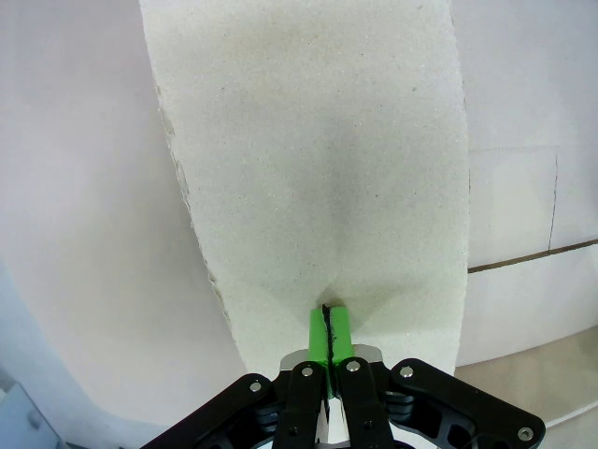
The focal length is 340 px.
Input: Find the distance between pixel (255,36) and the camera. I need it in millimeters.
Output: 107 mm, roughly.
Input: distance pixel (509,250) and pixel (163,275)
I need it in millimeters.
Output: It's about 300 mm.
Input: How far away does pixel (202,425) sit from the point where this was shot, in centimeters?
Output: Roughly 7.8 cm from the viewpoint.
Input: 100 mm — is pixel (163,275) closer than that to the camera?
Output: No
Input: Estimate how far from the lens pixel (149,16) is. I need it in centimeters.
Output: Close to 10.5 cm.
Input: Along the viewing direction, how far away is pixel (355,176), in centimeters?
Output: The camera is 12.6 cm from pixel (355,176).
